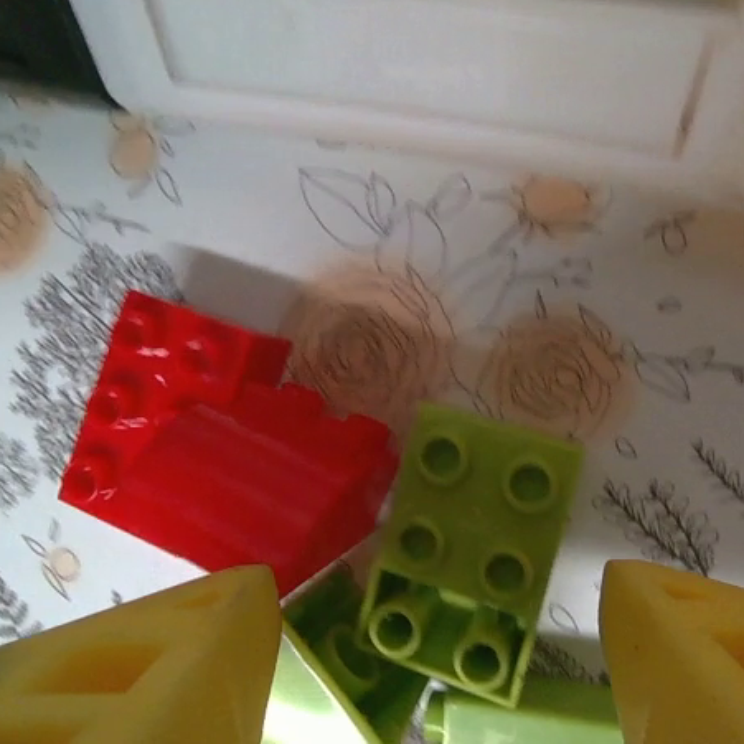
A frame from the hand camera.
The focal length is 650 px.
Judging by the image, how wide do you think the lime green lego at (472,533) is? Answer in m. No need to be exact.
approx. 0.03 m
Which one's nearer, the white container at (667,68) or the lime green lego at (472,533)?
the white container
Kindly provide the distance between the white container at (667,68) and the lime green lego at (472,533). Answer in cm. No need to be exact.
approx. 8 cm
